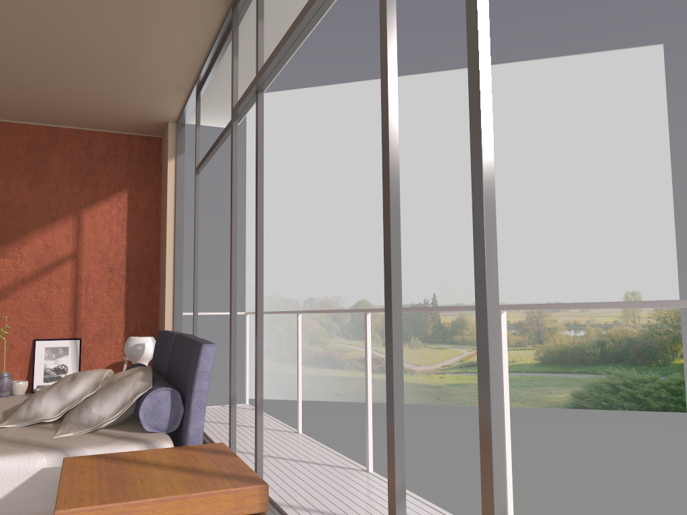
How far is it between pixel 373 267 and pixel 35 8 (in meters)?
19.4

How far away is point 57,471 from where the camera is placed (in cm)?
215

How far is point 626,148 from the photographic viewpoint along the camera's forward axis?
2093 centimetres

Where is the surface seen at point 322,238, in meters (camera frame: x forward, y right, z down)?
(23.82, -0.85, -0.77)

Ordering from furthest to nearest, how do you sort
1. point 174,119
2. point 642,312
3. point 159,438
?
point 642,312
point 174,119
point 159,438

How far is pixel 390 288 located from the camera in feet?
5.98

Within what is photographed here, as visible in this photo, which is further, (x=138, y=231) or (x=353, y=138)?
(x=353, y=138)

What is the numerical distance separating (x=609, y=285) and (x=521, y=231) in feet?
11.5

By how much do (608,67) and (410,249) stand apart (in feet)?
31.5

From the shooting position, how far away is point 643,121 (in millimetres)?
20830

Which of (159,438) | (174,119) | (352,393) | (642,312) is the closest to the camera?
(159,438)

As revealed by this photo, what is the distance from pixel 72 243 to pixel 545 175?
18495 millimetres

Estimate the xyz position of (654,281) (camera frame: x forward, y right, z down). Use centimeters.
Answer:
(2030, 1061, 84)

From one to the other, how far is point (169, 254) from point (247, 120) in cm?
1988

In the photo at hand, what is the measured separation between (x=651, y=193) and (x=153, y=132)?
740 inches

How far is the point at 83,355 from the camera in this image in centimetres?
646

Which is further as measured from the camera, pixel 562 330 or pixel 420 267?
pixel 420 267

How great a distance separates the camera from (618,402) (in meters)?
20.3

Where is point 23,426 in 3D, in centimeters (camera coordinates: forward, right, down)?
(265, -142, 75)

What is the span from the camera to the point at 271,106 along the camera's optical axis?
24973mm

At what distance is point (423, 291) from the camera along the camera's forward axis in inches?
886

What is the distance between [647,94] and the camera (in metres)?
20.9

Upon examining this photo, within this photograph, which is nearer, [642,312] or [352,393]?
[642,312]
